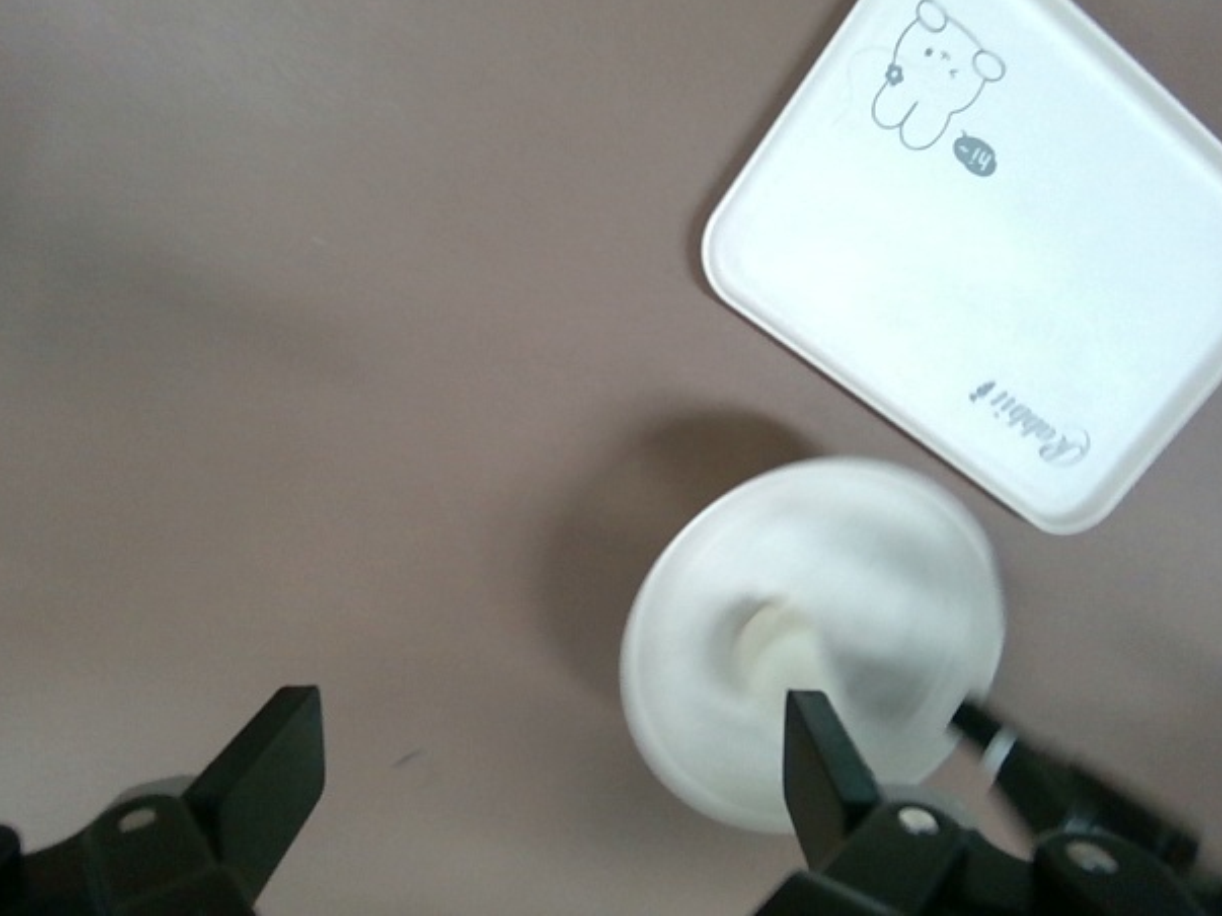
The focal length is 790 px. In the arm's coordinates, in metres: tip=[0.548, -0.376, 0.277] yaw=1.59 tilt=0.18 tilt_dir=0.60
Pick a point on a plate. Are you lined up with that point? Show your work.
Plate: pixel (880, 554)
Going straight down, the gripper lands at: (531, 429)
Error right in the image: about 0.206 m
Error up in the image: about -0.084 m
Image right, in the arm's axes = (cos(yaw), sin(yaw)) = (cos(1.59), sin(1.59)) = (-0.019, 1.000)
Image up, in the arm's axes = (-sin(yaw), cos(yaw)) = (-1.000, -0.019)
Move = error right * image right + error up * image up = 0.206 * (-0.019, 1.000) + (-0.084) * (-1.000, -0.019) = (0.080, 0.208) m
Goal = tip + move = (0.548, -0.376) + (0.080, 0.208) = (0.628, -0.168) m
Length of the move = sqrt(0.080^2 + 0.208^2) = 0.223 m
Lined up (within 0.02 m)? 0.223 >= 0.02, so no
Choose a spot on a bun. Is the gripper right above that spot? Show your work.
Bun: pixel (769, 643)
Going straight down, the gripper lands at: (531, 429)
Error right in the image: about 0.139 m
Error up in the image: about -0.138 m
Image right, in the arm's axes = (cos(yaw), sin(yaw)) = (cos(1.59), sin(1.59)) = (-0.019, 1.000)
Image up, in the arm's axes = (-sin(yaw), cos(yaw)) = (-1.000, -0.019)
Move = error right * image right + error up * image up = 0.139 * (-0.019, 1.000) + (-0.138) * (-1.000, -0.019) = (0.135, 0.142) m
Goal = tip + move = (0.548, -0.376) + (0.135, 0.142) = (0.683, -0.234) m
Length of the move = sqrt(0.135^2 + 0.142^2) = 0.196 m
Lined up (within 0.02 m)? 0.196 >= 0.02, so no
